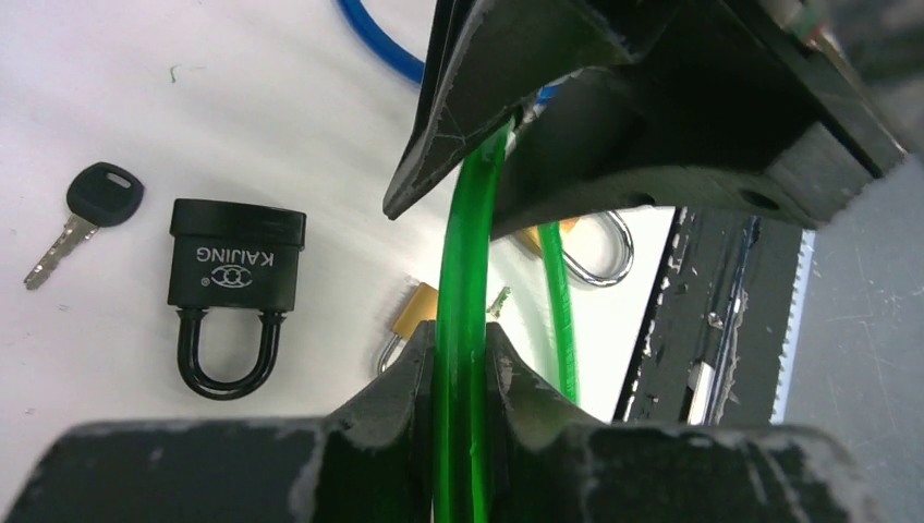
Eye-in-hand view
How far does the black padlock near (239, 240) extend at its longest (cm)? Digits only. 8.7
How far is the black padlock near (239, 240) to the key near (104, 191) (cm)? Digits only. 6.8
